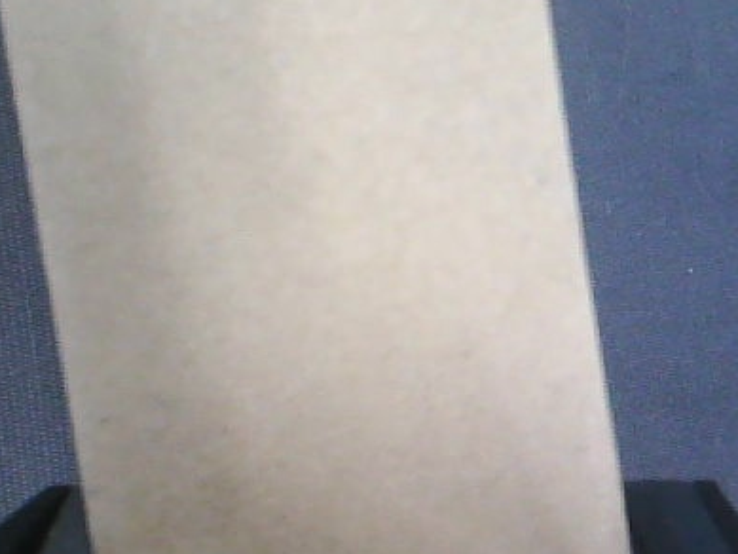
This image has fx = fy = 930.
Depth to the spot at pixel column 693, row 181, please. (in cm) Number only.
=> 37.1
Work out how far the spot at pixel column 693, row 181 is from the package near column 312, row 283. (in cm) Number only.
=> 31.4
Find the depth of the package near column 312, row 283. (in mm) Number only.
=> 88
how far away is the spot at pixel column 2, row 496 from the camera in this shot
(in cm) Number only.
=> 27.3
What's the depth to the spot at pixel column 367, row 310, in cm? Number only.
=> 8.8
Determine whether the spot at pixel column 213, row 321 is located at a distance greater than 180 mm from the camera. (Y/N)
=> N.
